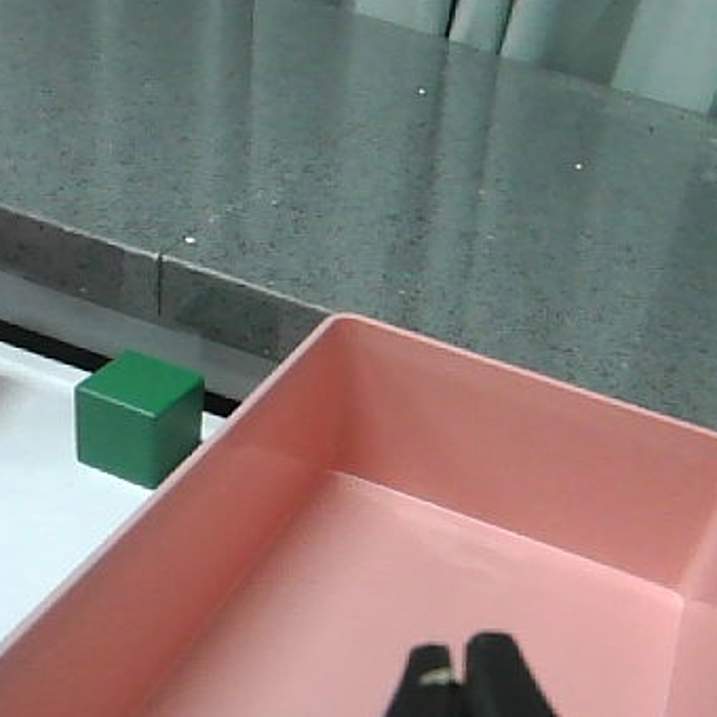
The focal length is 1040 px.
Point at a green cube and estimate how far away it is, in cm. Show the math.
Position in the image: (140, 405)
Endpoints: (118, 475), (155, 359)
Apparent span = sqrt((155 - 118)**2 + (475 - 359)**2) = 122 px
Actual span ~ 6.7 cm
Depth = focal length * actual span / apparent span = 1040 * 6.7 / 122 = 57.1 cm
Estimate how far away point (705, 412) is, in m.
0.566
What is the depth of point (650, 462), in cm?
54.0
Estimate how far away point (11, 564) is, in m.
0.506
